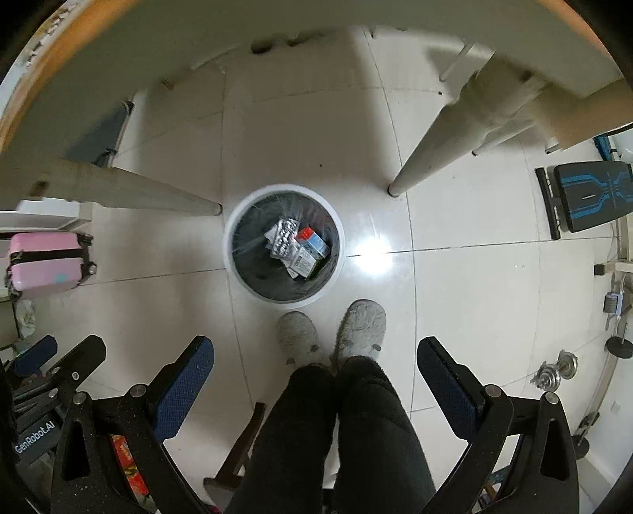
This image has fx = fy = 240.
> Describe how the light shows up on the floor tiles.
A bright glare spot reflects off the glossy, pale floor tiles.
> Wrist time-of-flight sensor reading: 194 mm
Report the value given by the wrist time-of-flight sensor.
The wrist time-of-flight sensor reads 194 mm.
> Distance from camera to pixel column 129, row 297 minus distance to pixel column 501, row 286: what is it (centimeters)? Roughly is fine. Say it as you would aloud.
Eleven centimetres
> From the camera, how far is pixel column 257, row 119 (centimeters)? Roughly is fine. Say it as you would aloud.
Fifty-three centimetres
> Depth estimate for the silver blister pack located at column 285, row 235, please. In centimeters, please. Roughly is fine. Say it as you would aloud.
Fifty-one centimetres
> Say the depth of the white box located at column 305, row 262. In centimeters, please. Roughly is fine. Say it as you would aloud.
Fifty-two centimetres
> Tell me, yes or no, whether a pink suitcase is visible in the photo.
Yes, it is
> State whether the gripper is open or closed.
Open
